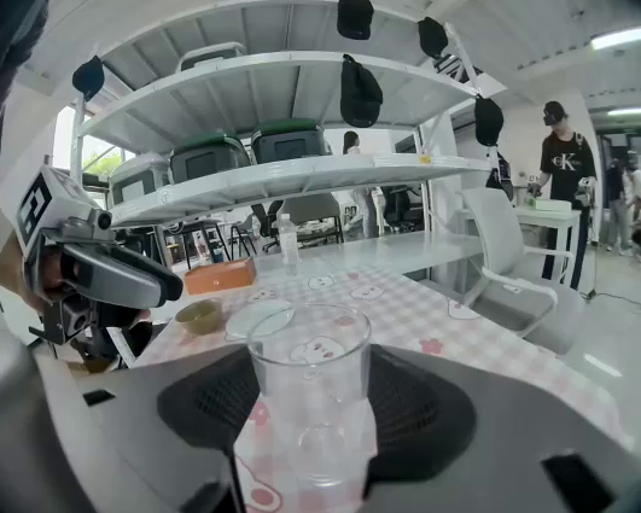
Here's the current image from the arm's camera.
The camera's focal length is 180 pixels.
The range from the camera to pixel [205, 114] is 65.8 cm.
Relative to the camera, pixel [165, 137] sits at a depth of 69.3 cm.
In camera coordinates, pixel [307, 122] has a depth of 63.0 cm.
